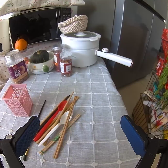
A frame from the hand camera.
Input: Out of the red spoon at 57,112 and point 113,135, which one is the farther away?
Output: Farther: the red spoon at 57,112
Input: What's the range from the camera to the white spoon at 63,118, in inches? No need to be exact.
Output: It's roughly 12 inches from the lens.
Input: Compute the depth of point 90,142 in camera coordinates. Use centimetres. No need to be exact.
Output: Roughly 25 centimetres from the viewpoint.
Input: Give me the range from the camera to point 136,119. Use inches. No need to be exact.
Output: It's about 22 inches away.
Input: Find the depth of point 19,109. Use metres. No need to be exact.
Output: Approximately 0.26 metres.
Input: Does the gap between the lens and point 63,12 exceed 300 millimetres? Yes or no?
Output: yes
